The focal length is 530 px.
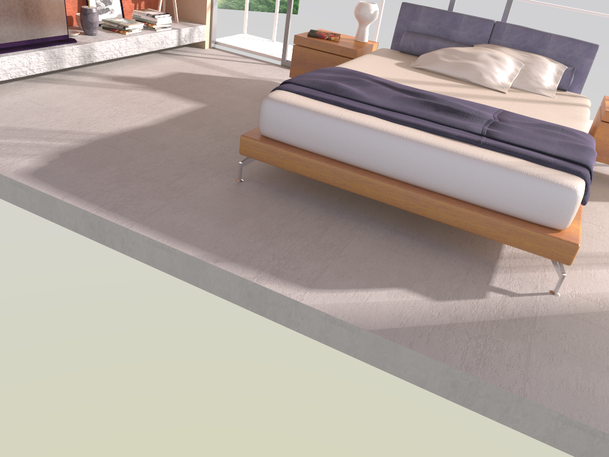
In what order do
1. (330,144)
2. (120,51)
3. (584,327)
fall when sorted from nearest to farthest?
1. (584,327)
2. (330,144)
3. (120,51)

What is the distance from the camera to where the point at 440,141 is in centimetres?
282

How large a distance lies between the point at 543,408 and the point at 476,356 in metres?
0.32

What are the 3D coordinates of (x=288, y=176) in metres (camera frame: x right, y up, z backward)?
(-0.11, 0.35, -3.52)

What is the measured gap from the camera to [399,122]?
9.75 ft

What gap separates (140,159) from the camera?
3.43 metres

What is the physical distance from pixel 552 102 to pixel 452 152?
167 centimetres

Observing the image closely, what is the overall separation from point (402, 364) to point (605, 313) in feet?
3.80

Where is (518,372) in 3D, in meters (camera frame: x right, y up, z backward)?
(0.89, -0.60, -2.19)

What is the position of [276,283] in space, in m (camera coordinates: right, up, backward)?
(-0.13, -0.26, -2.49)

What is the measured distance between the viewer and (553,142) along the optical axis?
9.71ft

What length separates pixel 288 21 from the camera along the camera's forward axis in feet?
19.0

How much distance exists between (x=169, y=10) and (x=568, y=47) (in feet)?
14.3

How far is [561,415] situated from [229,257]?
1584 millimetres

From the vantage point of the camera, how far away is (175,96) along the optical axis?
4.61 m

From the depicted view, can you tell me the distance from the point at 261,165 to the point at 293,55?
1.74m

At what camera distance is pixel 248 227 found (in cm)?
289

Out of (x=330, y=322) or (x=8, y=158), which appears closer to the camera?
(x=330, y=322)

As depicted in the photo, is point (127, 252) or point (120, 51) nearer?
point (127, 252)

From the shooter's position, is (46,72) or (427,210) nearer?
(427,210)

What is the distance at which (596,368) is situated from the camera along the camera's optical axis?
7.47 feet

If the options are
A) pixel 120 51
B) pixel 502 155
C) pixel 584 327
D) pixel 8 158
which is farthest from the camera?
pixel 120 51

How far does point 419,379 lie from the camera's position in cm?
226
